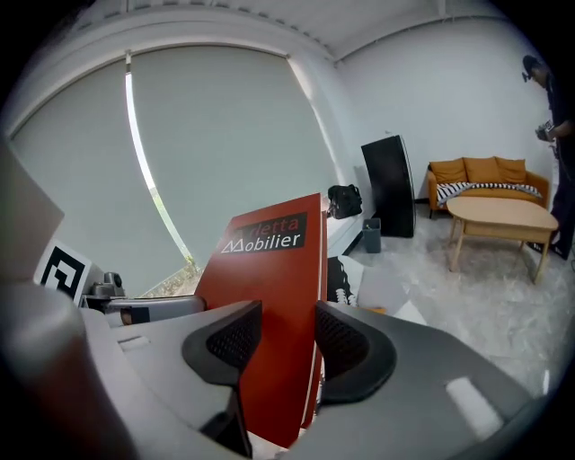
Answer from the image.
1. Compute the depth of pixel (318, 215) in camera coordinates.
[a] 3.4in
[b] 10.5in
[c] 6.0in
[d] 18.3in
c
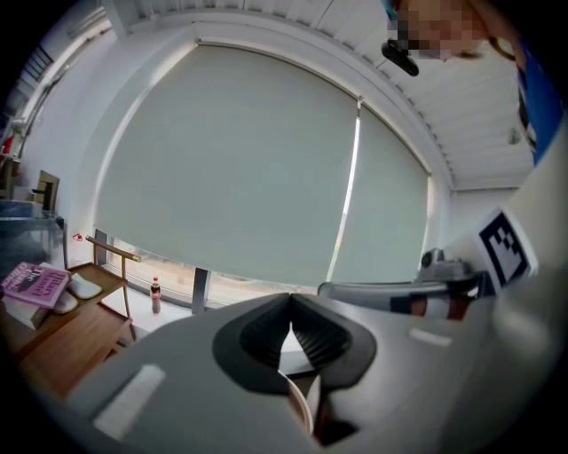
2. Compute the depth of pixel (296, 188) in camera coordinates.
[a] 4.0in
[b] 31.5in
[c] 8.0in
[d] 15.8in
b
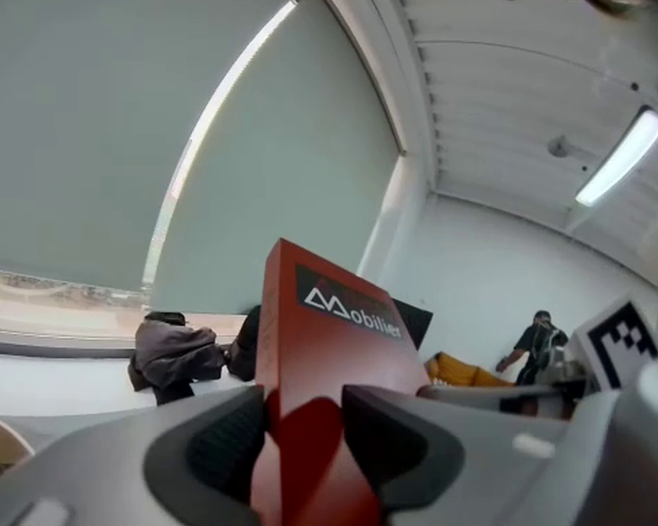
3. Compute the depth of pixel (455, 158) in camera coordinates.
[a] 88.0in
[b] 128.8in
a
